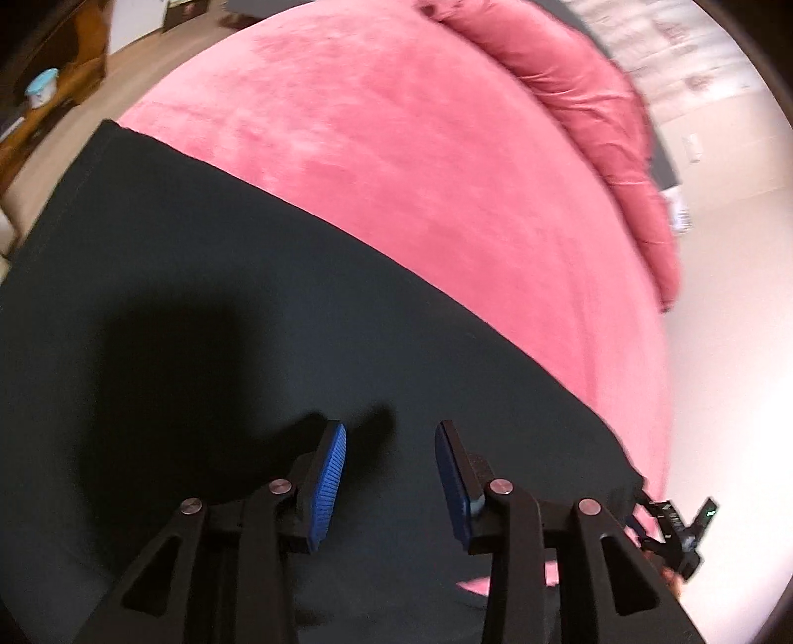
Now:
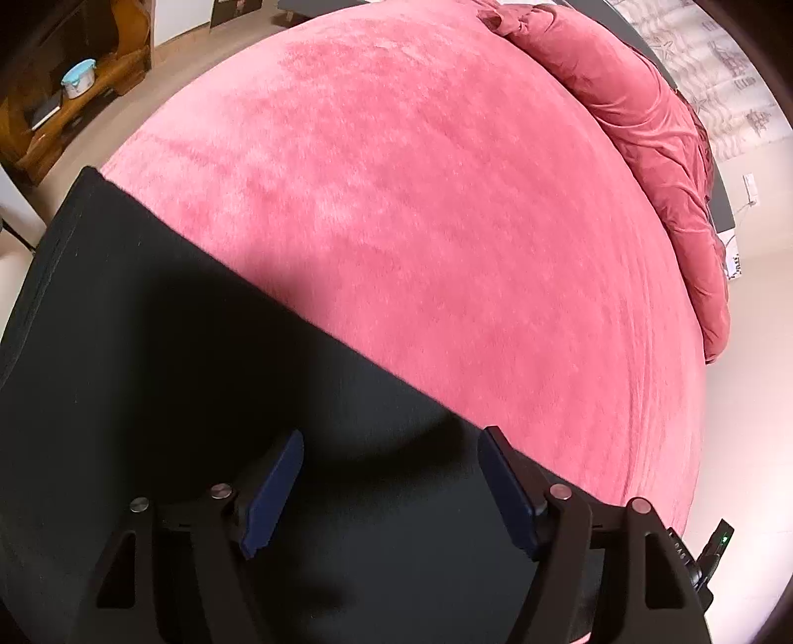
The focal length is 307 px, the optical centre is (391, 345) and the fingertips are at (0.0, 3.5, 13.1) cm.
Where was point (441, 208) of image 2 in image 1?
[385, 144]
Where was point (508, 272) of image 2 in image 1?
[443, 188]
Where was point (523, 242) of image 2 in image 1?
[454, 170]
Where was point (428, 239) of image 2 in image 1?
[376, 163]
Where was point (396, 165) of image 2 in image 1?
[348, 117]
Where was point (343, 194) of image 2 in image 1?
[311, 136]
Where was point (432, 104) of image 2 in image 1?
[375, 77]
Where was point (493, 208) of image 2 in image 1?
[426, 146]
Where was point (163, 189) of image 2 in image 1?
[170, 135]
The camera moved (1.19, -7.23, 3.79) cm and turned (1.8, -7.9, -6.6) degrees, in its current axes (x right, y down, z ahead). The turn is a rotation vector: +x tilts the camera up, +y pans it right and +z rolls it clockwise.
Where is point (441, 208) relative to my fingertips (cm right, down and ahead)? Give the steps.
Match in image 1: (385, 144)
Lens distortion: too large to triangulate
Depth by eye ≈ 18.8 cm
Right of the camera ≈ 3.3 cm
Down from the camera ≈ -9.1 cm
Offset = (right, down, depth) − fingertips = (3.3, -9.1, 18.8) − (0.0, 3.5, 13.1) = (3.3, -12.6, 5.7) cm
Would the fingertips close on that exact spot? no
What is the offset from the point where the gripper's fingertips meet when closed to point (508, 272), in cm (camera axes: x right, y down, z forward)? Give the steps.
Match in image 1: (443, 188)
Lens distortion: too large to triangulate
Depth by eye ≈ 20.6 cm
Right of the camera ≈ 8.5 cm
Down from the camera ≈ -5.3 cm
Offset = (right, down, depth) − fingertips = (8.5, -5.3, 20.6) − (0.0, 3.5, 13.1) = (8.5, -8.8, 7.5) cm
Would the fingertips close on that exact spot? no
